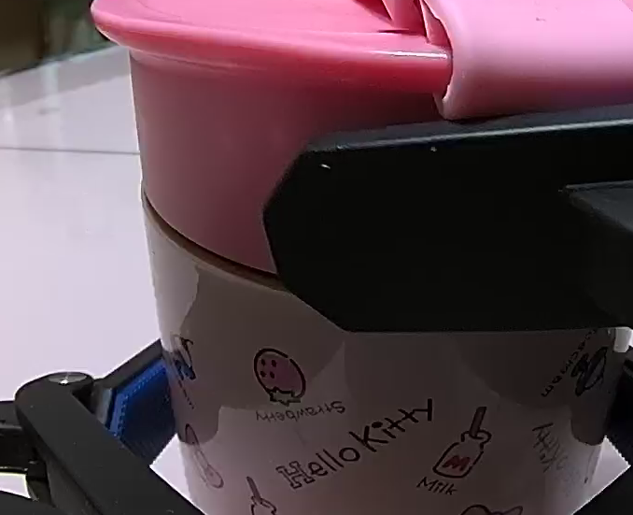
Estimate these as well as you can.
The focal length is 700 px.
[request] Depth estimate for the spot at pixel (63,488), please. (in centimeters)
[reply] ~8.5 cm
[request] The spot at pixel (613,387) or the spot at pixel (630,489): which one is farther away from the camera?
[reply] the spot at pixel (613,387)
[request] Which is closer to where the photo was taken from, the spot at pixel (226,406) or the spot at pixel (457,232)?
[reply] the spot at pixel (457,232)
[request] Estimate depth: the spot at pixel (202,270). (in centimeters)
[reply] ~9.2 cm
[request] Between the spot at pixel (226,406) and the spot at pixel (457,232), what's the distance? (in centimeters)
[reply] ~5.0 cm
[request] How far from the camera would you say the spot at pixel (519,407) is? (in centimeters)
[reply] ~8.8 cm
